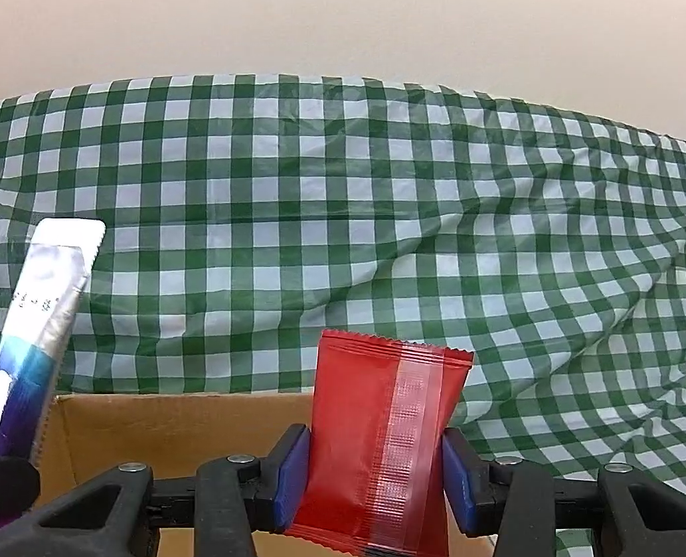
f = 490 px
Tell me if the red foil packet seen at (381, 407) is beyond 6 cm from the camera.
Yes
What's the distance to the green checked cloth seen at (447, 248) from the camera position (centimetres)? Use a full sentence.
The green checked cloth seen at (447, 248) lies at roughly 66.8 cm from the camera.
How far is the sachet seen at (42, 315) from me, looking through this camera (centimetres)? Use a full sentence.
Looking through the camera, the sachet seen at (42, 315) is about 14.3 cm away.
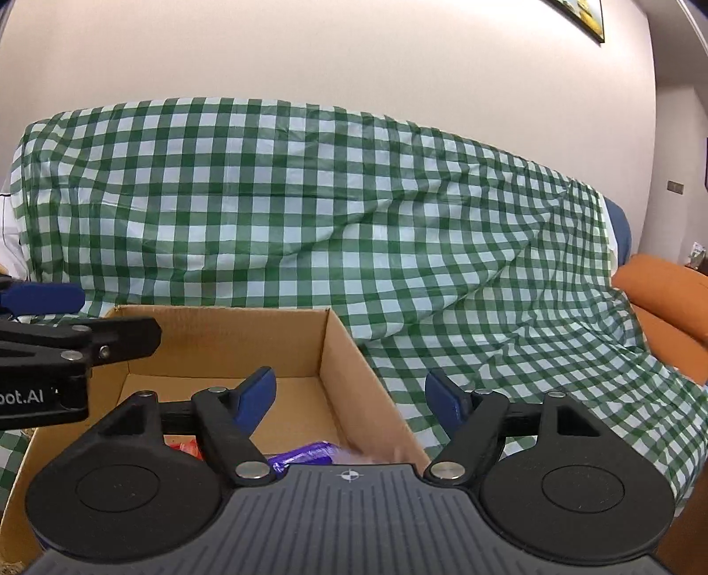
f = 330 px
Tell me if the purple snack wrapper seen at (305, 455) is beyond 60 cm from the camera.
No
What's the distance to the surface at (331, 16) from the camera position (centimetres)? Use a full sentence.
The surface at (331, 16) lies at roughly 62.3 cm from the camera.
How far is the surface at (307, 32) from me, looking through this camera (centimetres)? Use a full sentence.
Looking through the camera, the surface at (307, 32) is about 62.8 cm away.
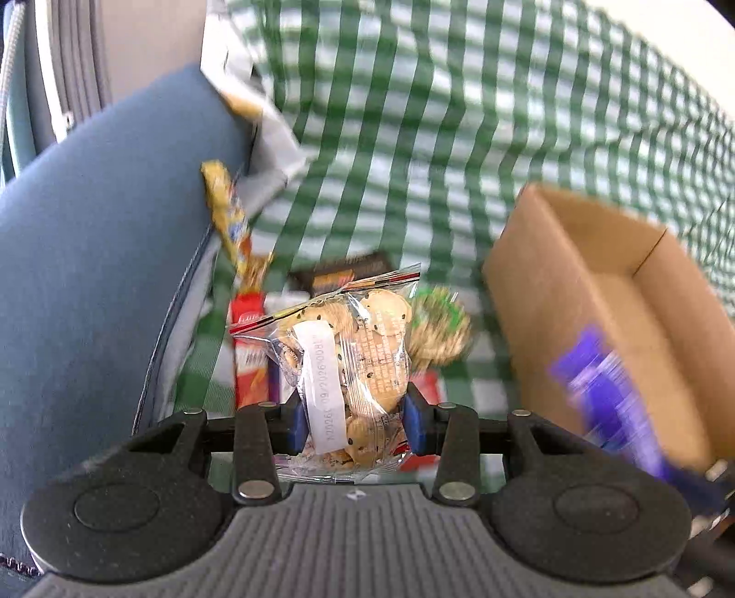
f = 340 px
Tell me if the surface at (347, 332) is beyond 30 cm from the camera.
No
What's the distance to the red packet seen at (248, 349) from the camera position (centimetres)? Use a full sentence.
The red packet seen at (248, 349) lies at roughly 28.0 cm from the camera.
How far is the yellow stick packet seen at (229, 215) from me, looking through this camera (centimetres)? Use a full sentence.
Looking through the camera, the yellow stick packet seen at (229, 215) is about 31.3 cm away.
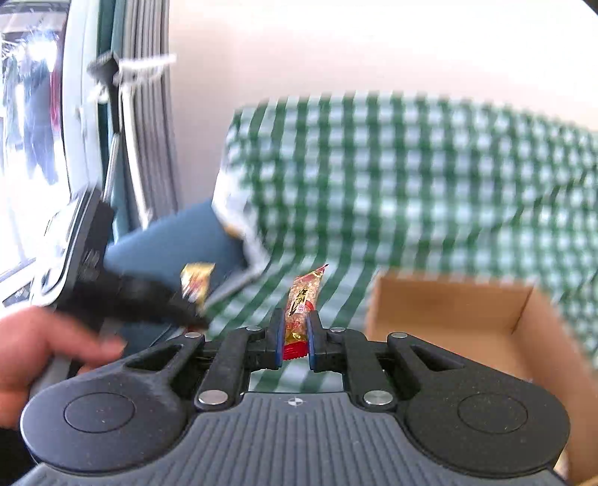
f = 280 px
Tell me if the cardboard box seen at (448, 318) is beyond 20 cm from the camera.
Yes
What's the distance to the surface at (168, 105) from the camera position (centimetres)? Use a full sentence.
The surface at (168, 105) lies at roughly 92.1 cm from the camera.
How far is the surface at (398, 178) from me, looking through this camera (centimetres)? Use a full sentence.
Looking through the camera, the surface at (398, 178) is about 61.4 cm away.
